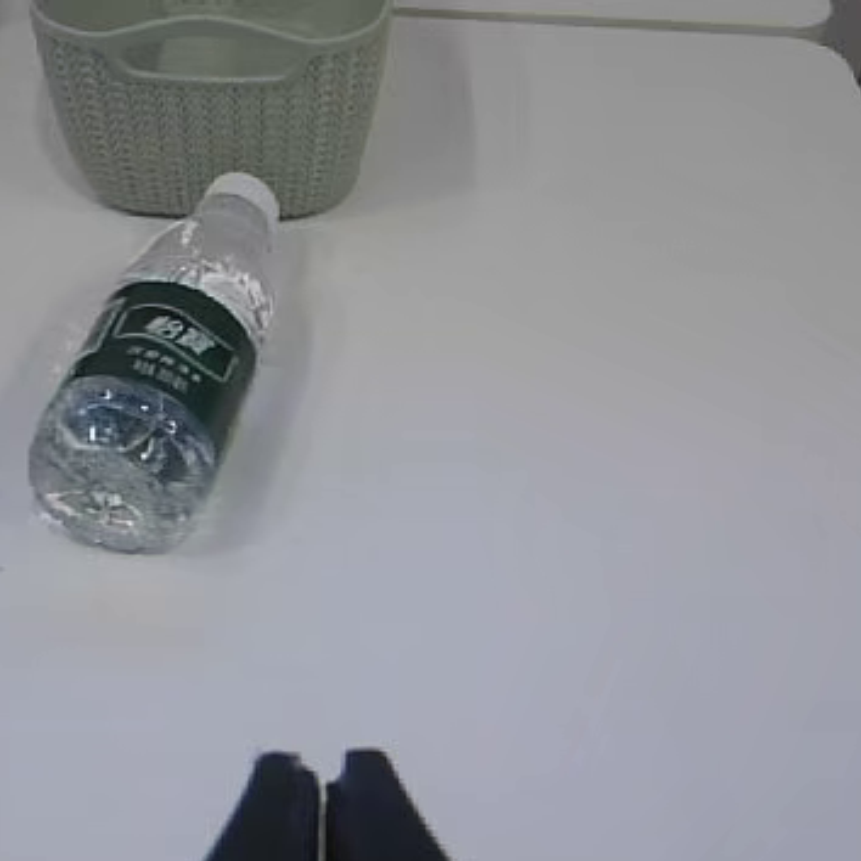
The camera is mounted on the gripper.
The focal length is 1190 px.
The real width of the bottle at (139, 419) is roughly 6 cm.
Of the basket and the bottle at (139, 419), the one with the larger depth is the basket.
